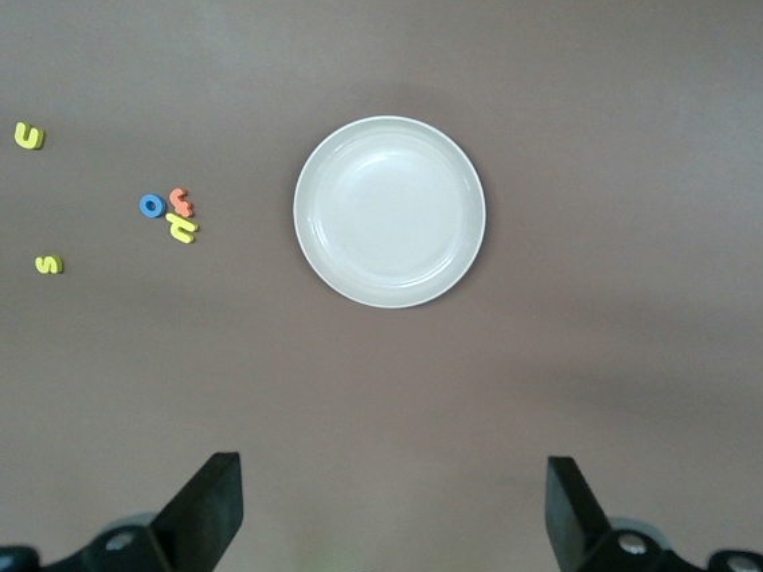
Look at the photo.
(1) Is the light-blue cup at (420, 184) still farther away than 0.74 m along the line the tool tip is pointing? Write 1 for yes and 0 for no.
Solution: Light-blue cup not found
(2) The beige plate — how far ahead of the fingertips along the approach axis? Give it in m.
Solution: 0.404
